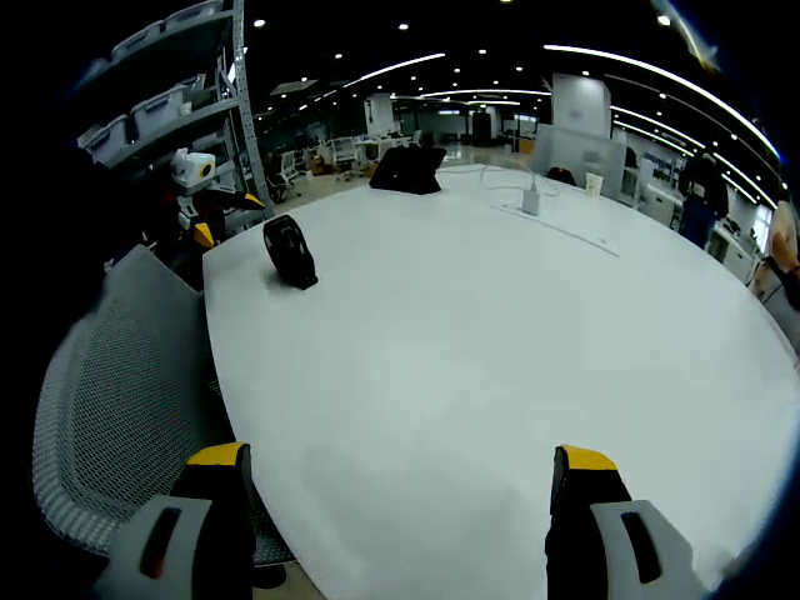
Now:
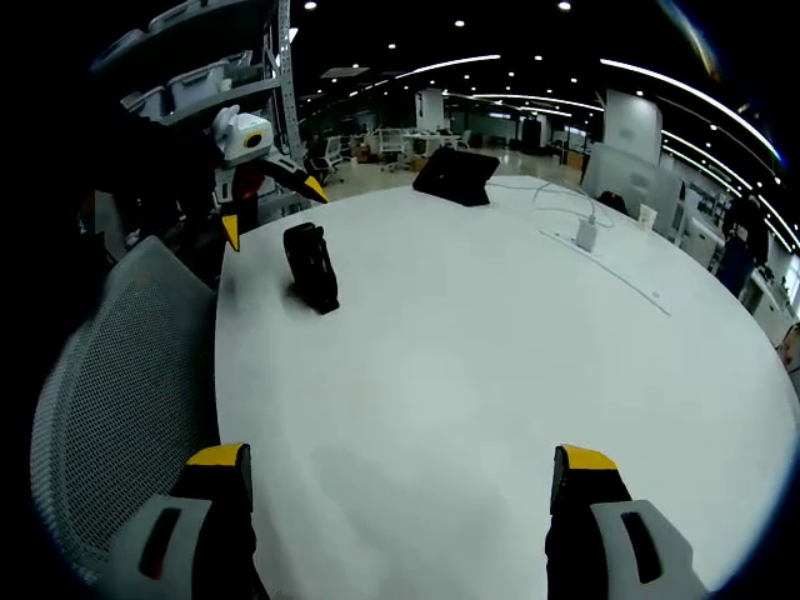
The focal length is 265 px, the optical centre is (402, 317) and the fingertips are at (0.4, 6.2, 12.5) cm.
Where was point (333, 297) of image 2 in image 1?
[311, 274]
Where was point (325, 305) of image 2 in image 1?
[305, 282]
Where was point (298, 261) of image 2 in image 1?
[277, 249]
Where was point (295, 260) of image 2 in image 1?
[275, 248]
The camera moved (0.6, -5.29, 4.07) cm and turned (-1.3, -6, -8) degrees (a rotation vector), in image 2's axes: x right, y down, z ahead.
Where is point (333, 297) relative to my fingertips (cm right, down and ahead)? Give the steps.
In image 1: (311, 274)
Lens distortion: small
Without the rotation = (311, 274) rotated by (1.3, 6, 8) degrees = (348, 259)
Parallax in y = 259 - 297 = -38 px
Pixels from centre = 259 - 317 = -58 px
Depth = (focal length * move down - pixels from centre * move ahead) / parallax = (265 * (-5.29) - (-58) * 4.07) / (-38) = (-1401.85 - (-236.06)) / (-38) = -1165.79 / (-38) = 30.7 cm
Right of the camera ~ -8.2 cm
Down from the camera ~ -2.4 cm
From the fingertips = (right, down, depth) - fingertips = (-8.2, -2.4, 30.7) - (0.4, 6.2, 12.5) = (-8.6, -8.6, 18.2) cm
Between the fingers? no
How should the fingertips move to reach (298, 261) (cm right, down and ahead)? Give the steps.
In image 1: (277, 249)
Lens distortion: too large to triangulate
Estimated depth ~ 28.4 cm
Right of the camera ~ -11.9 cm
Down from the camera ~ -6.4 cm
From the fingertips = (right, down, depth) - fingertips = (-11.9, -6.4, 28.4) - (0.4, 6.2, 12.5) = (-12.3, -12.6, 15.9) cm
Between the fingers? no
